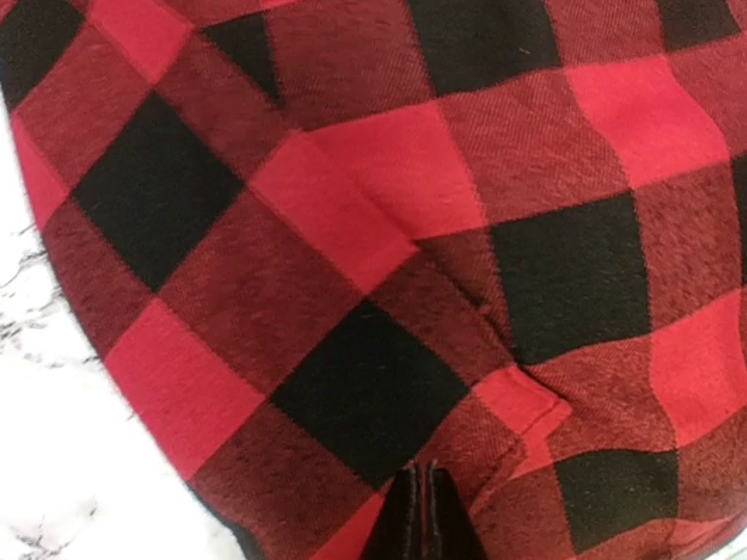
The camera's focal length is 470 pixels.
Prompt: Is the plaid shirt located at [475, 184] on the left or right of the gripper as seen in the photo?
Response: Right.

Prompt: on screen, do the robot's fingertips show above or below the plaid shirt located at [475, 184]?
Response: Below.

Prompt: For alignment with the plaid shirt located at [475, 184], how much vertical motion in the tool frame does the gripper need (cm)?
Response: 5.4cm up.

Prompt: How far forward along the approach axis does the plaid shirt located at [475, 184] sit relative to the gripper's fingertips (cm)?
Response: 4.1cm.

